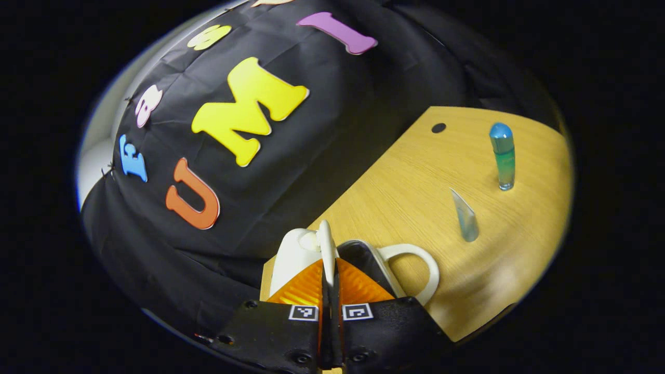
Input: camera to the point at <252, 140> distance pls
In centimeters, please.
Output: 44.3 cm
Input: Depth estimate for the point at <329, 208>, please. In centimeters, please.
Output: 59.5 cm
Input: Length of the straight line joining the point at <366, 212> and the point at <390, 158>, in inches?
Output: 8.8 in
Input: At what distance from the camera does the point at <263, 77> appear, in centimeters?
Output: 35.5 cm
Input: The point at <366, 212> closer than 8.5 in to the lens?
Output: no
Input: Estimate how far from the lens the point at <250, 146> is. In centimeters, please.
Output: 45.0 cm
